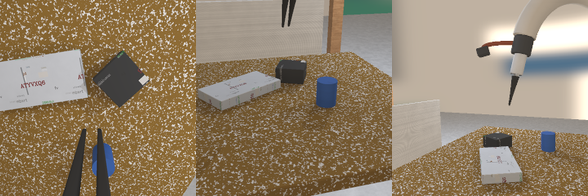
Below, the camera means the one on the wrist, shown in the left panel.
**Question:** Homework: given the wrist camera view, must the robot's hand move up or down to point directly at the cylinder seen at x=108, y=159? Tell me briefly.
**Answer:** Down, as the camera sees it.

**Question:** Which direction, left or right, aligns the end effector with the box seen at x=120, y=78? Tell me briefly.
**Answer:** The answer is right.

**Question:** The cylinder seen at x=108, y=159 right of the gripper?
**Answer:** Yes

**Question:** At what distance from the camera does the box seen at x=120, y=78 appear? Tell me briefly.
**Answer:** Depth: 28.1 cm.

